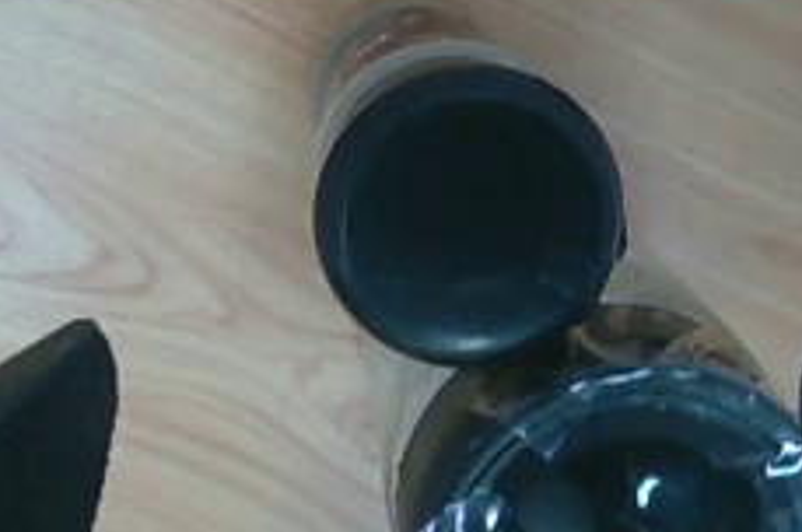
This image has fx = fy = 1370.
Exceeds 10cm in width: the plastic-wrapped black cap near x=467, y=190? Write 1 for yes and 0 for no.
0
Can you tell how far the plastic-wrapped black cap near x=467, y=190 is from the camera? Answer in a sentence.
The camera is 17.8cm from the plastic-wrapped black cap near x=467, y=190.
